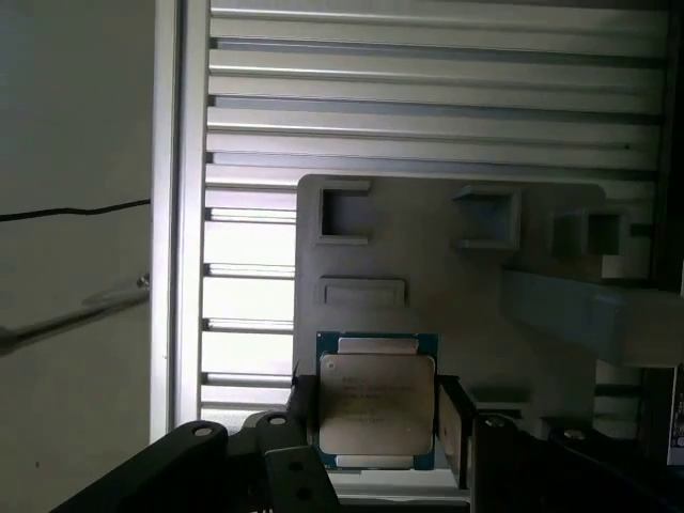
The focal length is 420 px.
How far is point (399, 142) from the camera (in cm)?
29.9
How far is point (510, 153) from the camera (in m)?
0.300
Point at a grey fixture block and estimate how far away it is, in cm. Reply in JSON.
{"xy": [631, 326], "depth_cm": 15.9}
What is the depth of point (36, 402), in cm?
116.2
